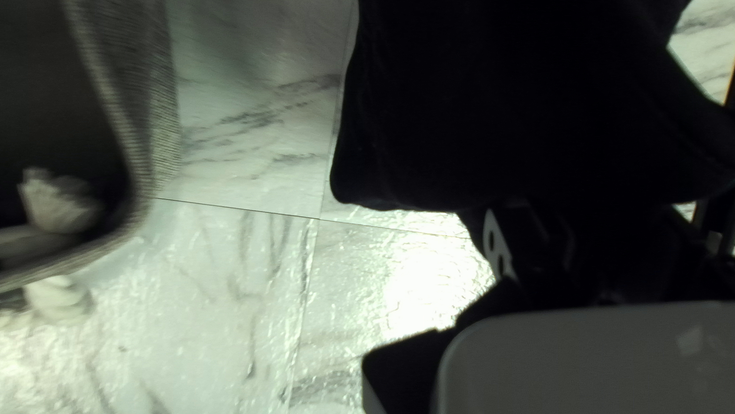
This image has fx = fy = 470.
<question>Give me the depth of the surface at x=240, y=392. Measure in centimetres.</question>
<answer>Approximately 32.4 centimetres</answer>
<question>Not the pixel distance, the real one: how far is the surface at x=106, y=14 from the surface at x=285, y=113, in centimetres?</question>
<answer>Approximately 13.4 centimetres</answer>
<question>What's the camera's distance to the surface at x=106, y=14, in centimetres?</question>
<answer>Approximately 17.2 centimetres</answer>
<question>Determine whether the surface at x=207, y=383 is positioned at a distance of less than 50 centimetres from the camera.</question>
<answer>Yes</answer>
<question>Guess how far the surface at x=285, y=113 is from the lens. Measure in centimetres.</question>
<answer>Approximately 29.9 centimetres</answer>
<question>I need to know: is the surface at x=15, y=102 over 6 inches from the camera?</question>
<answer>Yes</answer>
